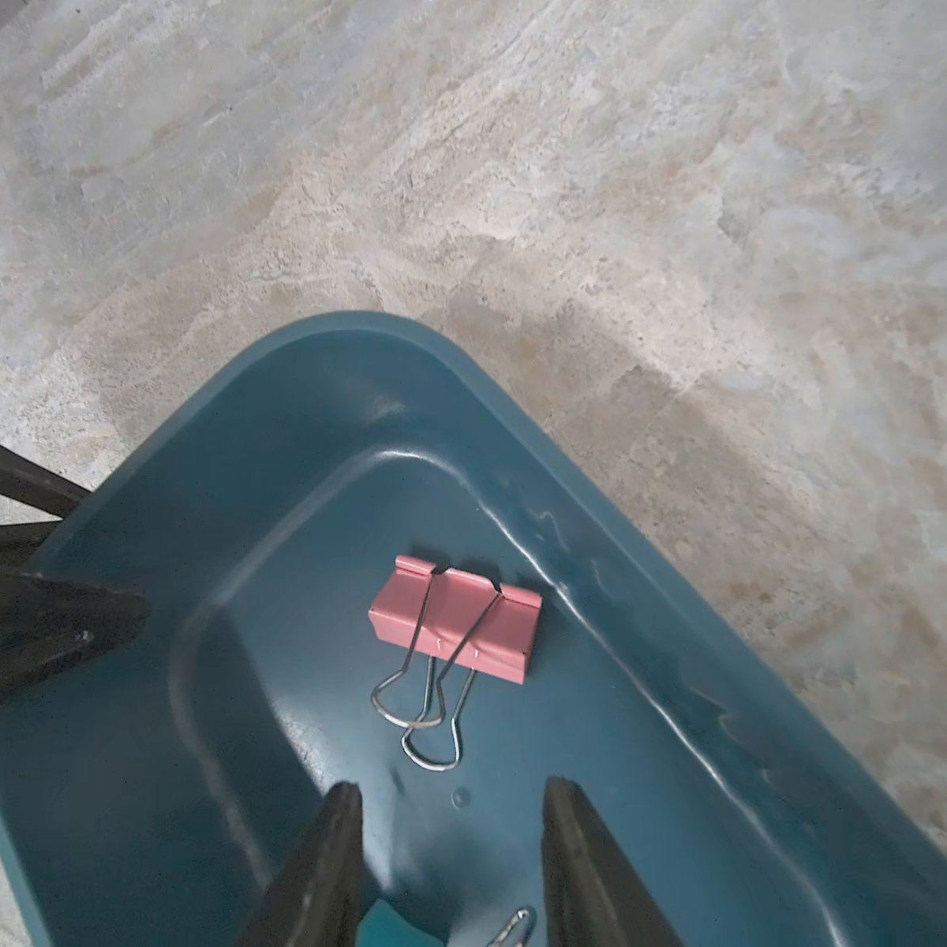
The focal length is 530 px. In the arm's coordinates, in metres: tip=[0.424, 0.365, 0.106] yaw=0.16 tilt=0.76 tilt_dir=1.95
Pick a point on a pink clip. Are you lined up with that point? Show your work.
Pink clip: pixel (498, 653)
Spot straight below the gripper: (504, 744)
Offset right in the image: about 0.001 m
Offset up in the image: about 0.025 m
Image right, in the arm's axes = (cos(yaw), sin(yaw)) = (cos(0.16), sin(0.16)) = (0.987, 0.159)
Image up, in the arm's axes = (-sin(yaw), cos(yaw)) = (-0.159, 0.987)
Move = offset right * image right + offset up * image up = 0.001 * (0.987, 0.159) + 0.025 * (-0.159, 0.987) = (-0.003, 0.025) m
New position = tip + move = (0.424, 0.365) + (-0.003, 0.025) = (0.421, 0.390) m
Length of the move = sqrt((-0.003)^2 + 0.025^2) = 0.025 m
Lined up (within 0.02 m)? 0.025 >= 0.02, so no
